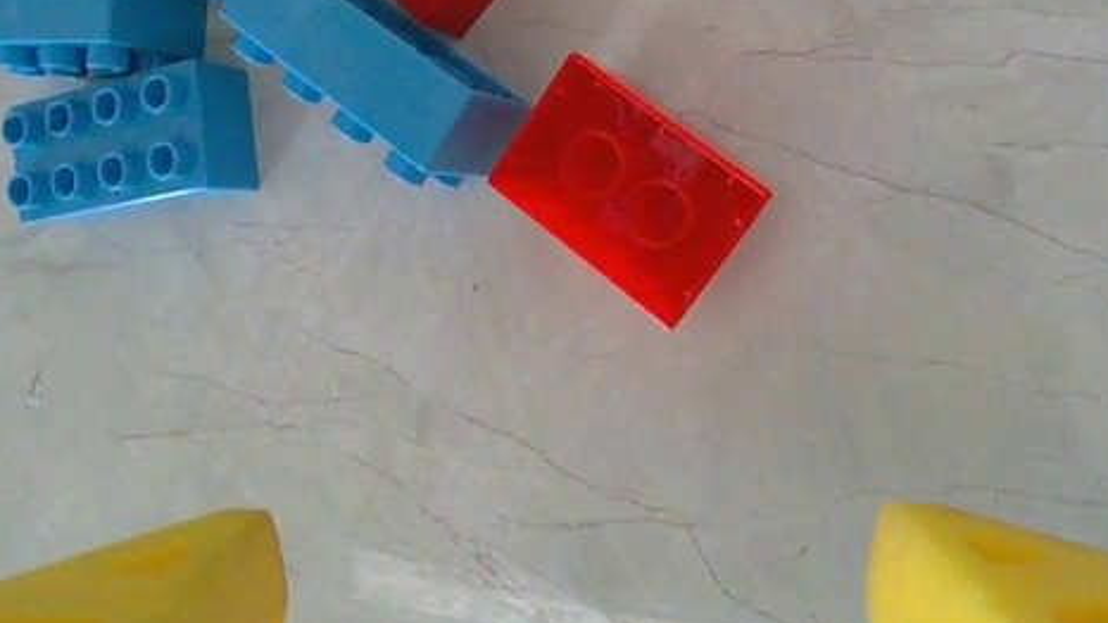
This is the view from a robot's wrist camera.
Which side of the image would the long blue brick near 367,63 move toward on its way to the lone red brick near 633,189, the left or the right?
right

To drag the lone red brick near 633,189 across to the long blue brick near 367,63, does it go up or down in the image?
up

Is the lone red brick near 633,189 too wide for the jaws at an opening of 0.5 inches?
yes

